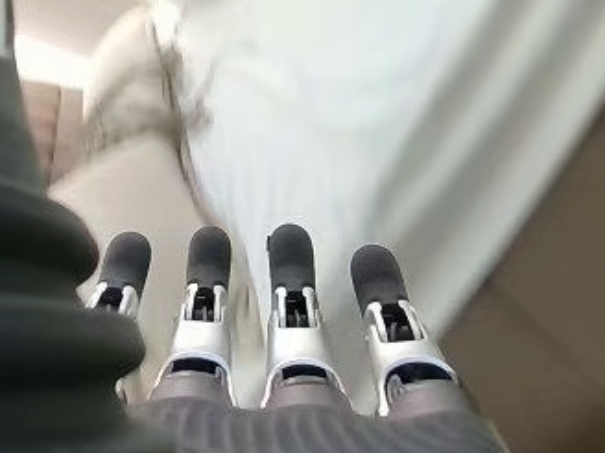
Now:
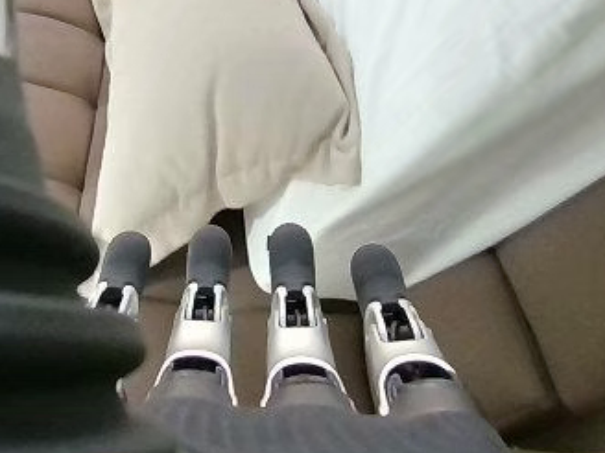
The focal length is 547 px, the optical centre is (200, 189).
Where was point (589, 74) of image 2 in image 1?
[419, 237]
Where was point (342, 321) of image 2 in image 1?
out of view
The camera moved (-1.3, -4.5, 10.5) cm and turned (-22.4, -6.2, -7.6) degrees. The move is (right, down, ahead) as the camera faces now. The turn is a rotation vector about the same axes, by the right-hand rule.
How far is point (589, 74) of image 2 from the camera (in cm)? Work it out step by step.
Same point in image 1: (419, 237)
Lens distortion: small
Without the rotation = (419, 237) rotated by (22.4, 6.2, 7.6) degrees = (506, 51)
Disparity in x = 506 - 589 = -83 px
Pixels from centre = 506 - 200 = 306 px
Depth = (focal length * move right - pixels from centre * move ahead) / disparity = (547 * (-1.3) - 306 * 10.5) / (-83) = (-711.1 - 3213) / (-83) = -3924.1 / (-83) = 47.3 cm
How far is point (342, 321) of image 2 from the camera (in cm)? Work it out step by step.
Same point in image 1: out of view, so can't triangulate
Estimated depth ≈ 78.6 cm
